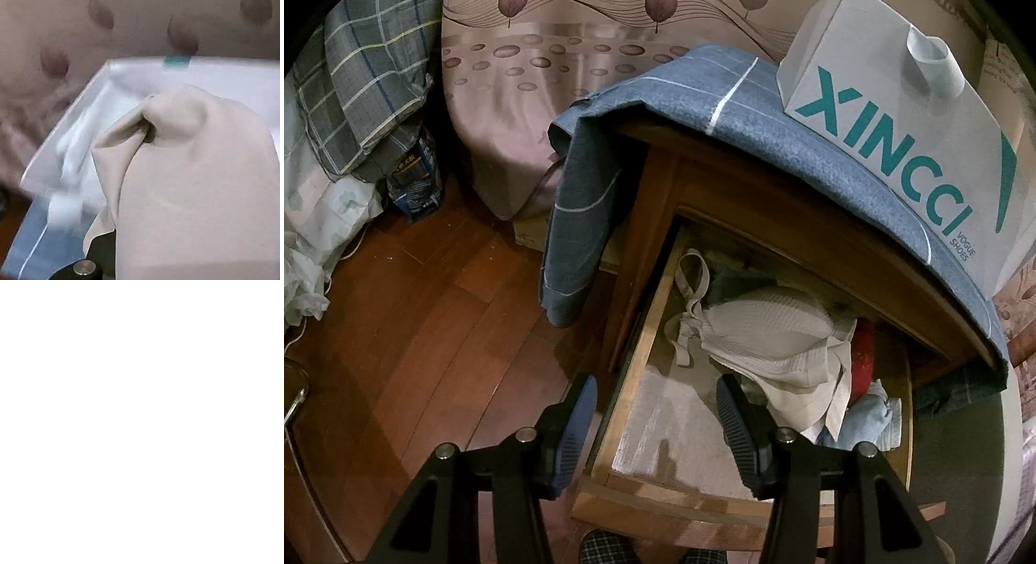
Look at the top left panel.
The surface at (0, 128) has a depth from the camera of 762 millimetres.
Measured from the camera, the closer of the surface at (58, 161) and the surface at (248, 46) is the surface at (58, 161).
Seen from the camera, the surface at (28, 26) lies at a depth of 558 millimetres.
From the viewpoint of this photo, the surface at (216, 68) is 371 millimetres away.
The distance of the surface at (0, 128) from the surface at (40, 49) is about 293 millimetres.
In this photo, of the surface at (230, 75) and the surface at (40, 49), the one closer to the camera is the surface at (230, 75).
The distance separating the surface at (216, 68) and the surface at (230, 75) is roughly 20 millimetres.
